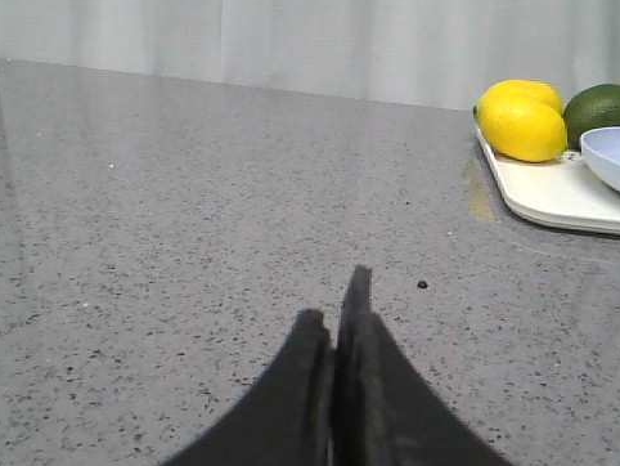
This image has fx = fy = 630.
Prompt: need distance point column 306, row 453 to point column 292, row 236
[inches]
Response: approximately 12.3 in

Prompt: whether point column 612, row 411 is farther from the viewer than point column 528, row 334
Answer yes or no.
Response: no

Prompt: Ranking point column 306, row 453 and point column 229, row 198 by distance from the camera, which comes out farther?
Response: point column 229, row 198

